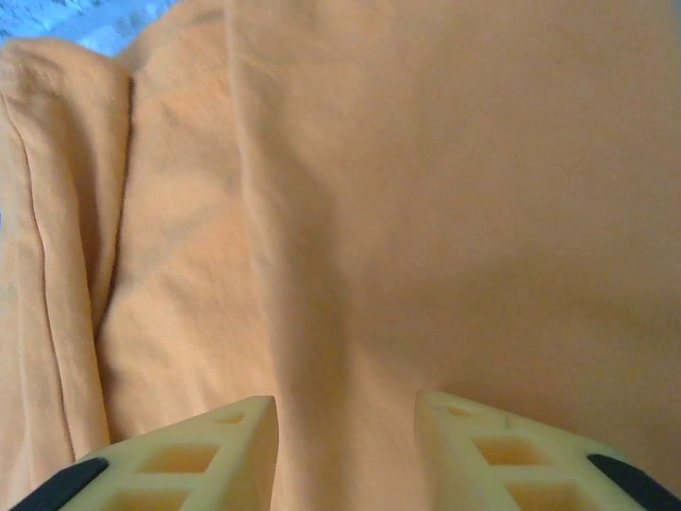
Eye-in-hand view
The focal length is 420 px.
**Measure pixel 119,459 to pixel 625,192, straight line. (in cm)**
Around 10.6 cm.

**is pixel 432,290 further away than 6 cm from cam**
yes

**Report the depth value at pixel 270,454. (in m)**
0.087 m, roughly.

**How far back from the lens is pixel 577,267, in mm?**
Pixel 577,267 sits about 89 mm away.

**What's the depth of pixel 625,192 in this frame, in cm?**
It's roughly 8.5 cm from the lens.

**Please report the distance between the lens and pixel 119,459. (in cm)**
Depth: 6.5 cm.

